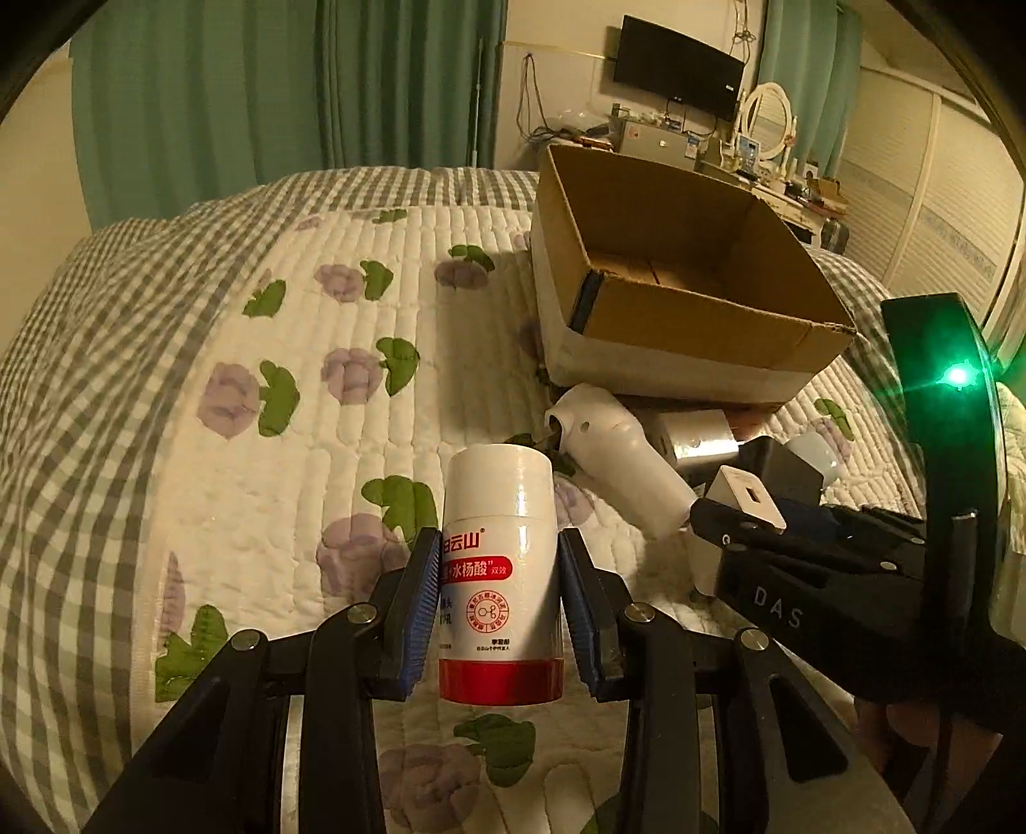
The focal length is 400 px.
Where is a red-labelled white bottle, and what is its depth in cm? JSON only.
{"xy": [500, 646], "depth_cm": 8.7}
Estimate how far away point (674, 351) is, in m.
0.202
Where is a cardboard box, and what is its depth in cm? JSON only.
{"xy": [728, 308], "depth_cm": 17.1}
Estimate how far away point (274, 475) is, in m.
0.166
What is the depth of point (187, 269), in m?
0.260
